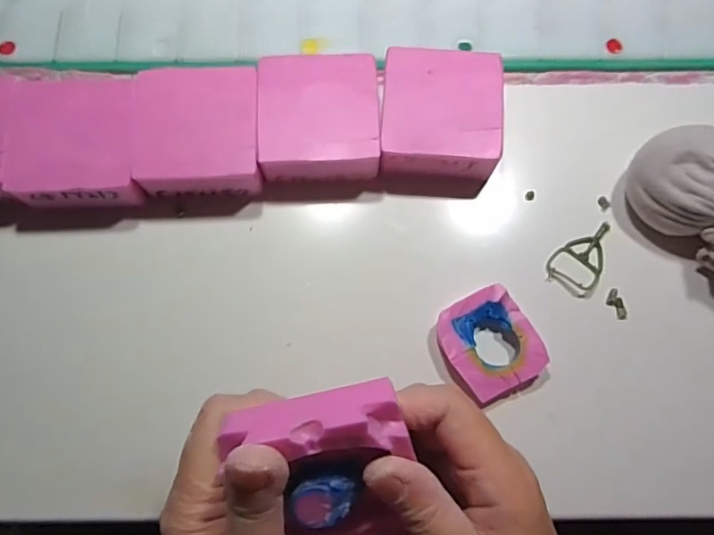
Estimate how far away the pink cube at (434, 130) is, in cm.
31.7
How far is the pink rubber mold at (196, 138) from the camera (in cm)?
31.4
